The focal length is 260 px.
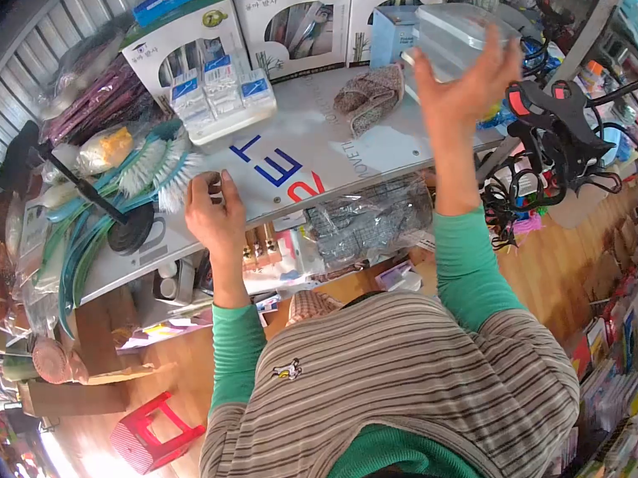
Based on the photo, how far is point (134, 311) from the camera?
2.276 feet

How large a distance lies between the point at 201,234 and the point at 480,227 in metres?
0.36

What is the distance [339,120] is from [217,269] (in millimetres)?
313

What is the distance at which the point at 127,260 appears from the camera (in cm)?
35.1

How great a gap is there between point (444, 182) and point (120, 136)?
49.4 cm

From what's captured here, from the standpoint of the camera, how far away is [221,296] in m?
0.34

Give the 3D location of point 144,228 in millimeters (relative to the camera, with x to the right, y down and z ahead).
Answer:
(-291, -18, 359)

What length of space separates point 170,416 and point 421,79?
1.85 meters

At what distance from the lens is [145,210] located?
36.1 centimetres

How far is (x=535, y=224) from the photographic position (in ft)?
3.12

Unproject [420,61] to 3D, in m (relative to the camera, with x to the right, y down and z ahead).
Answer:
(0.102, -0.185, 0.205)

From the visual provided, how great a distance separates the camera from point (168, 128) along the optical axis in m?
0.38

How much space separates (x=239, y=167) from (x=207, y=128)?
88 millimetres

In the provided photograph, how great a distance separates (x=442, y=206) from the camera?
292mm

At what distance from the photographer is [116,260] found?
0.35 meters

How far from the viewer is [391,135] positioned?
1.300 feet

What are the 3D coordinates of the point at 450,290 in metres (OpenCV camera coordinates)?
(0.178, 0.071, 0.314)

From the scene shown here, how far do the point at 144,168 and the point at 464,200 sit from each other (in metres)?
0.47
